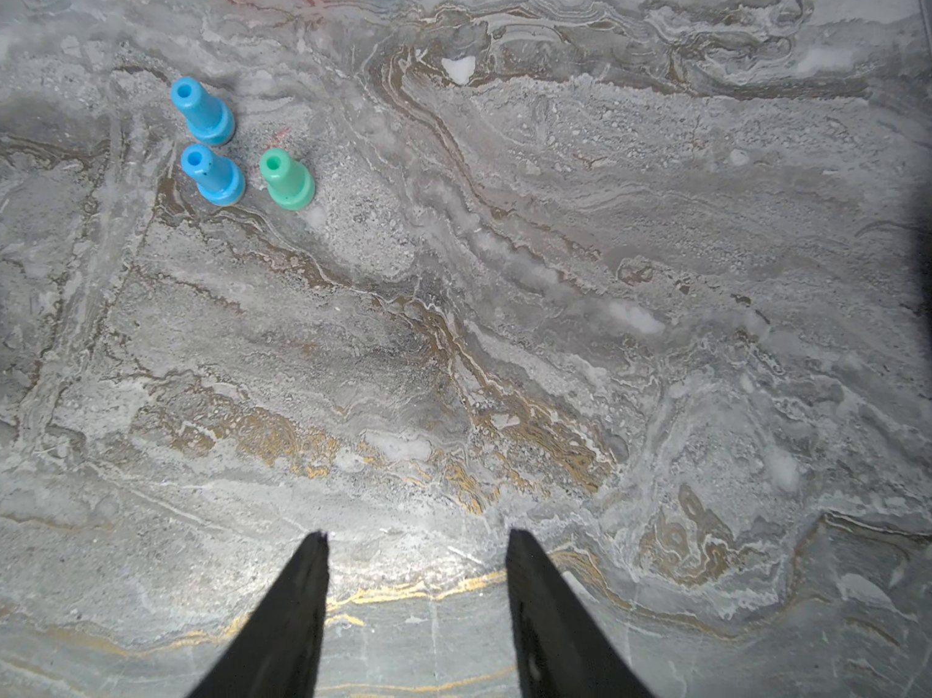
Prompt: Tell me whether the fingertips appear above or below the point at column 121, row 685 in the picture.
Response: The fingertips appear above the point at column 121, row 685 in the picture.

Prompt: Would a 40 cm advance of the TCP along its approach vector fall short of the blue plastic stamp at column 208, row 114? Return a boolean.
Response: False

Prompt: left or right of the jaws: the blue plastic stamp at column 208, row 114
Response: It's left for the blue plastic stamp at column 208, row 114.

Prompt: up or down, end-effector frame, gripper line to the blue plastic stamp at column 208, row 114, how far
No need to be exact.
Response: Jog 8 cm up.

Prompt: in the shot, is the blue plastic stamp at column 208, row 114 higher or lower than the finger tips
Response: In the shot, the blue plastic stamp at column 208, row 114 appears higher than the finger tips.

